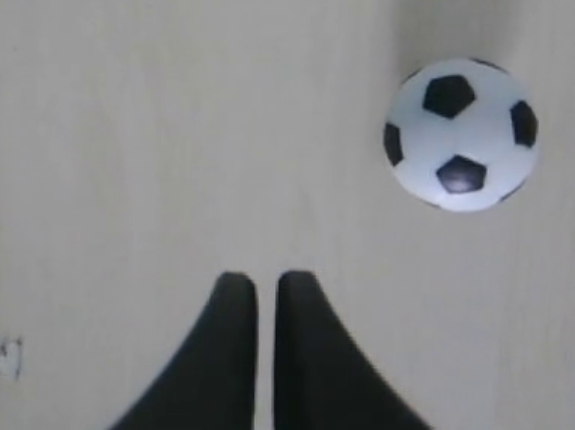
what is distance of point column 529, row 72 to the camera
Report lengths in cm. Round it. Answer in a sentence.
Answer: It's roughly 19 centimetres from the lens.
dist point column 65, row 316 to point column 529, row 72? Report lengths in cm. Round it. Tell me briefly.
Answer: Around 14 centimetres.
Which is closer to the camera if you compare point column 95, row 319 and point column 262, row 367? Answer in a sentence.
Answer: Point column 262, row 367 is nearer the lens.
What's the camera depth reading for point column 474, row 172? Report lengths in cm. Round it. Tell me briefly.
Answer: 16 centimetres or so.
What's the depth to point column 95, row 23? Report lengths in cm. Round it. Tell me briefly.
Answer: Close to 18 centimetres.
